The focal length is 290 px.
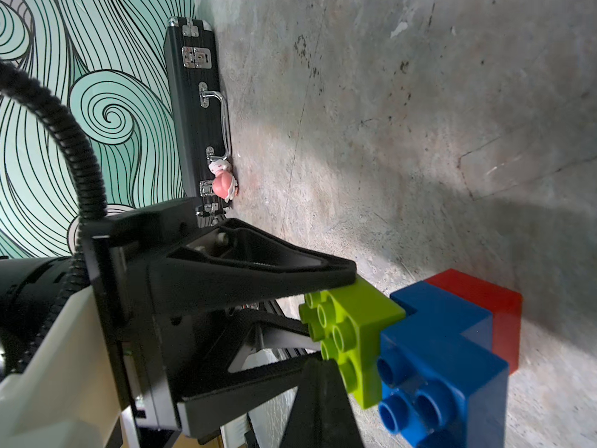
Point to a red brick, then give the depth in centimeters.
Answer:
(486,303), 10.6 centimeters

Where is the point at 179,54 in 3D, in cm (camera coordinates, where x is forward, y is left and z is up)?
(44.6, 18.3, 24.6)

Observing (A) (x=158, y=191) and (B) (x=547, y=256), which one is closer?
(B) (x=547, y=256)

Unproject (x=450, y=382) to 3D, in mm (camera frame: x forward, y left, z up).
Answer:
(76, -41, -40)

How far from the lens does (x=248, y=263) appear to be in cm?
12.1

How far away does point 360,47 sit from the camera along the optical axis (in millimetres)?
161

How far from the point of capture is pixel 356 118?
173 millimetres

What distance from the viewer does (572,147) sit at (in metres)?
0.09

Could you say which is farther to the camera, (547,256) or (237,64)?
(237,64)

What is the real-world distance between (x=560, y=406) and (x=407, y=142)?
11.6 cm

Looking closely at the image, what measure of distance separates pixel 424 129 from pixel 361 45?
0.215ft

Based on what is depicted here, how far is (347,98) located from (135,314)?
156 mm

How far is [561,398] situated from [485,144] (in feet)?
0.30

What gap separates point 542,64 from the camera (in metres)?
0.09

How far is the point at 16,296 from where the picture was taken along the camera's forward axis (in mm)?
139

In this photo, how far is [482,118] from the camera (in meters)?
0.11

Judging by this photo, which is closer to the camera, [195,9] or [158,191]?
[195,9]

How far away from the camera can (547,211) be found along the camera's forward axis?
3.70 inches
